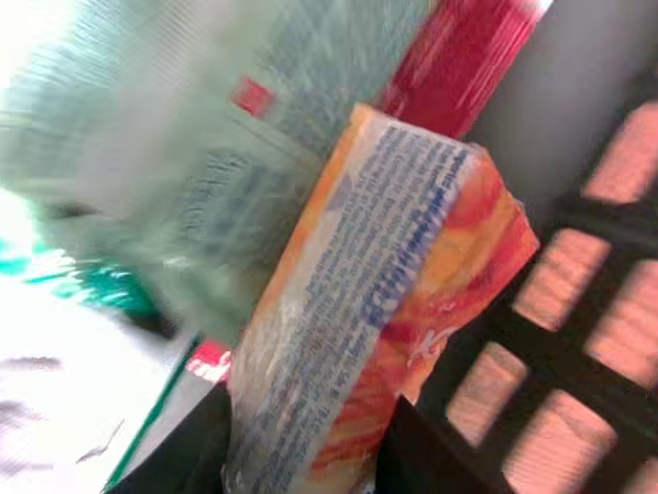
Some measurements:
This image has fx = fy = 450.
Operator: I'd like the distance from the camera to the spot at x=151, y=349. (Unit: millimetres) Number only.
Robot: 103
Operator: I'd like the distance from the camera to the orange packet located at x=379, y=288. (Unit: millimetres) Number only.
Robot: 68
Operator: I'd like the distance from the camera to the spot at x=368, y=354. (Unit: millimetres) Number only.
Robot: 68
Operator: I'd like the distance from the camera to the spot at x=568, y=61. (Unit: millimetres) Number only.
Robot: 117
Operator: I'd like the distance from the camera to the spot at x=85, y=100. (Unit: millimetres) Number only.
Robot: 69
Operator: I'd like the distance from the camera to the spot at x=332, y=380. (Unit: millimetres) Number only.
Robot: 70
